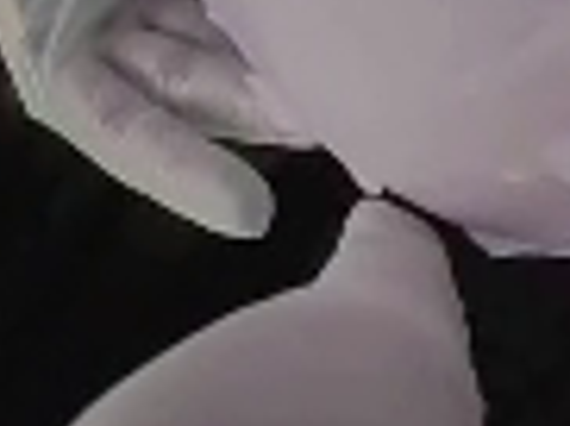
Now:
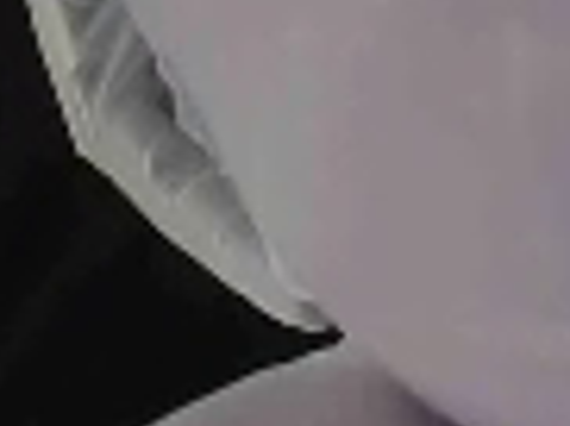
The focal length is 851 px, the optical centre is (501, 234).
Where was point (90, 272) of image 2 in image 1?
[43, 261]
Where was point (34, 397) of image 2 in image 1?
[0, 395]
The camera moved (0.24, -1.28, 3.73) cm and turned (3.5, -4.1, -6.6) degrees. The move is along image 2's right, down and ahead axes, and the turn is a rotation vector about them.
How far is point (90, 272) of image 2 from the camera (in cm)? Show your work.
Same point in image 1: (43, 261)
Lens distortion: too large to triangulate
Depth ~ 112.0 cm
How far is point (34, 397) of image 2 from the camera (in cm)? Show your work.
Same point in image 1: (0, 395)
Lens distortion: too large to triangulate
Depth ~ 117.0 cm
